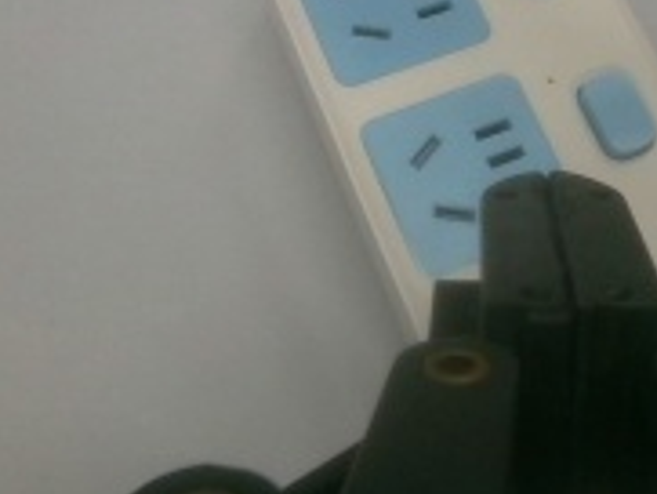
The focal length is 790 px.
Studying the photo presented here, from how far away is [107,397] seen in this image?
0.175m

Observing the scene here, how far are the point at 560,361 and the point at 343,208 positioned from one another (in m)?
0.110

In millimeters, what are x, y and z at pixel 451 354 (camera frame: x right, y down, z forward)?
(12, 10, 73)

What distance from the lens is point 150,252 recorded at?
18.2 cm

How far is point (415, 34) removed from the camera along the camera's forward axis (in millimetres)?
159

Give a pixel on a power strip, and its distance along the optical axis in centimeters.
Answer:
[506,92], 15.5 centimeters

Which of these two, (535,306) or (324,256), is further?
(324,256)

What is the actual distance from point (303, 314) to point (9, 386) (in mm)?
60

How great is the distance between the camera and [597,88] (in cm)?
15.2

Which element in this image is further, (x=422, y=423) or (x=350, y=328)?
(x=350, y=328)

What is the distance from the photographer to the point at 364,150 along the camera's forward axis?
154 millimetres

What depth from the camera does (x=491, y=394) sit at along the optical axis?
0.221ft

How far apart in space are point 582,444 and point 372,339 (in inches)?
3.85

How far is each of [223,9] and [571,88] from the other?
0.294 feet

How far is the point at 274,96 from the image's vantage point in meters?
0.190

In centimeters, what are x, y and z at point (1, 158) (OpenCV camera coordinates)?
(-7.1, -2.0, 19.0)

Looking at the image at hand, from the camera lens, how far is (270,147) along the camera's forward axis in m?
0.187

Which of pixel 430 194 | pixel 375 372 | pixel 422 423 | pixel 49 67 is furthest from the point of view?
pixel 49 67
